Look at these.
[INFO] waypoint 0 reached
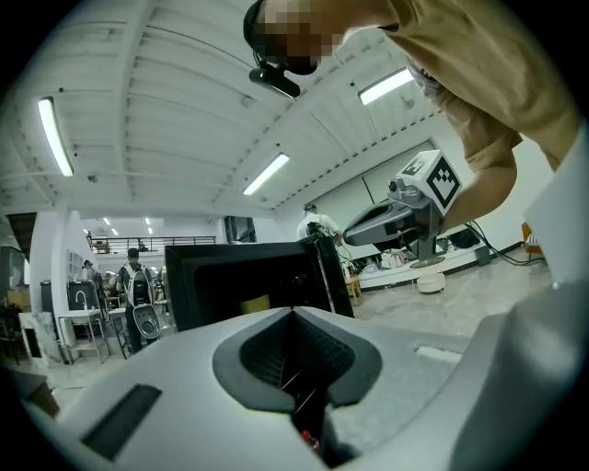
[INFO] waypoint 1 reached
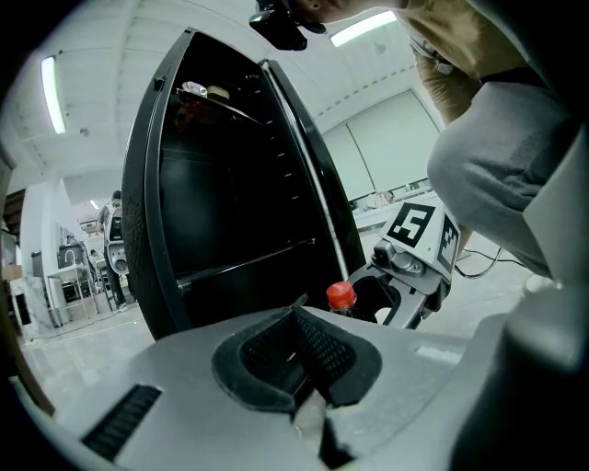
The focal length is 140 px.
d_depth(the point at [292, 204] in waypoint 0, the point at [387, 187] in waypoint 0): 1.41 metres
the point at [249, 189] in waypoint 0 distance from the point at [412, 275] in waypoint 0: 3.77 metres
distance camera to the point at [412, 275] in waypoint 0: 2.36 metres
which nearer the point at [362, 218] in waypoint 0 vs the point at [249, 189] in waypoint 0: the point at [362, 218] in waypoint 0
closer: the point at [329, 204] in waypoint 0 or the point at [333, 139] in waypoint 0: the point at [333, 139] in waypoint 0
